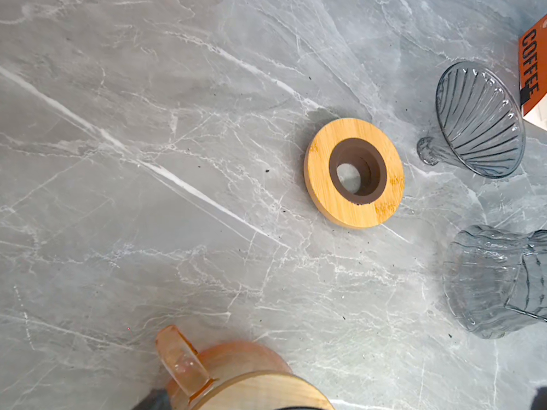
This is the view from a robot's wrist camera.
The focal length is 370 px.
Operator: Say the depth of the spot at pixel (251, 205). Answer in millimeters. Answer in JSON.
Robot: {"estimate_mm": 331}
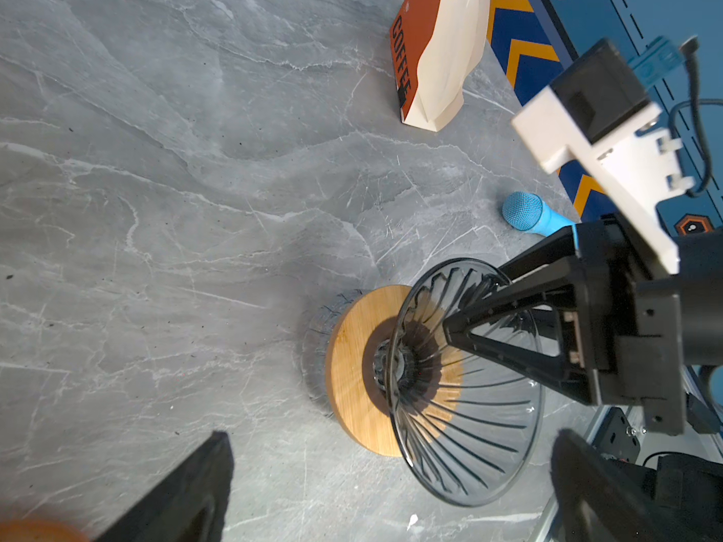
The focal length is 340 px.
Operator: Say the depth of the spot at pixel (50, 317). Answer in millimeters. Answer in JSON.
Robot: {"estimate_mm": 249}
